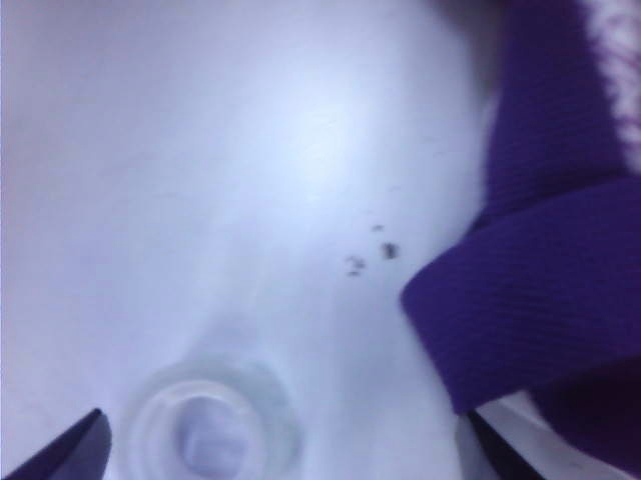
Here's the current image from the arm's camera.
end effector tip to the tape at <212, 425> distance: 5 cm
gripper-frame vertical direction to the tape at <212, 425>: down
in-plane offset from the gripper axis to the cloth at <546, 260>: right 5 cm and up 3 cm
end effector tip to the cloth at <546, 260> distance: 6 cm
